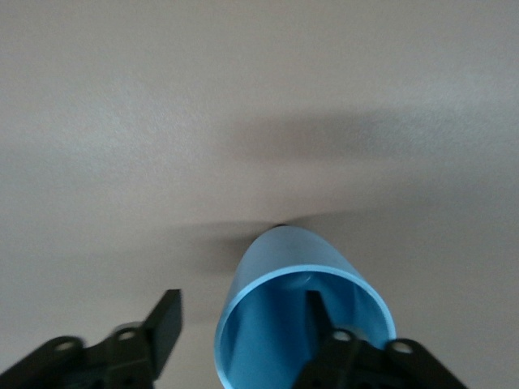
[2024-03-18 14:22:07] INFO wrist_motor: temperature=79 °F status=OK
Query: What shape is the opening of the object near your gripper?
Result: Its opening is round.
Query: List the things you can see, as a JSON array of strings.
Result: ["blue cup", "black gripper fingers", "grey surface"]
Query: What planar nudge makes the fingers point straight at the blue cup at pixel (280, 267)? Use centimeters. A rough figure will do.
Result: 2cm right, 4cm up.
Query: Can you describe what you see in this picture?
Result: A blue cup lies on its side on a plain greyish surface, with one of my two black gripper fingers reaching into its open end.
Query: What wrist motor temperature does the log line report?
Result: 79 °F
